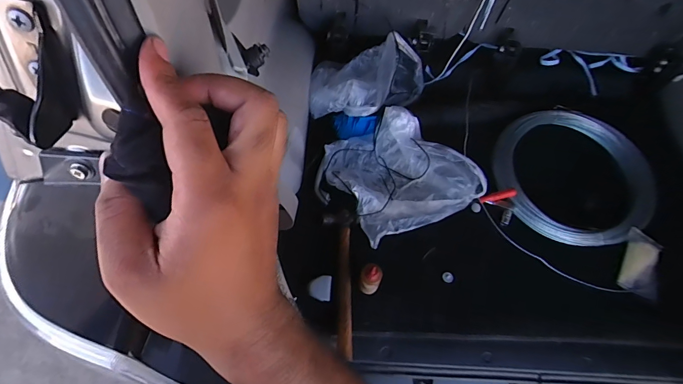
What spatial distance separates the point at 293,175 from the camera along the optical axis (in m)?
0.960

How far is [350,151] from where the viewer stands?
0.979m

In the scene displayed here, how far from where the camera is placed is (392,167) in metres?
1.019

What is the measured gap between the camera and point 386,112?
36.95 inches

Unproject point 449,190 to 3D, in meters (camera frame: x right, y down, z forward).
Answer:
(0.259, -0.004, 0.904)

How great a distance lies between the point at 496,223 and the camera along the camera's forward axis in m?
1.017

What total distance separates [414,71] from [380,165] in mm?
323

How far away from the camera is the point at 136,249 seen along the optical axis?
0.170m

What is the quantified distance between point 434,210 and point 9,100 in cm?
78.0

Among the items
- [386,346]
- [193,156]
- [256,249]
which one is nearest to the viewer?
[193,156]

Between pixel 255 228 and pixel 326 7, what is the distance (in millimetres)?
1042

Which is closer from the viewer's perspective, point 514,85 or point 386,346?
point 386,346

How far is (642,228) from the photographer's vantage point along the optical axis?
3.220ft

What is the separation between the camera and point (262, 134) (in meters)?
0.184

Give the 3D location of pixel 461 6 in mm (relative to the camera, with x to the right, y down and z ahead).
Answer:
(349, -542, 1101)

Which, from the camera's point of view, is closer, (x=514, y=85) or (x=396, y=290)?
(x=396, y=290)

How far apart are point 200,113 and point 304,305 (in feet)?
2.470

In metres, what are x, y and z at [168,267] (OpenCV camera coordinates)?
(-0.076, 0.033, 0.166)

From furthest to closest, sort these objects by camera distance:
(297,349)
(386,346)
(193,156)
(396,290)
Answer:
1. (396,290)
2. (386,346)
3. (297,349)
4. (193,156)

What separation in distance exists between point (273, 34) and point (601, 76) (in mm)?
1125

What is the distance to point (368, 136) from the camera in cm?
102.4

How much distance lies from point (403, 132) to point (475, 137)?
0.270m

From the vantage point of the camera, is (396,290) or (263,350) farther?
(396,290)
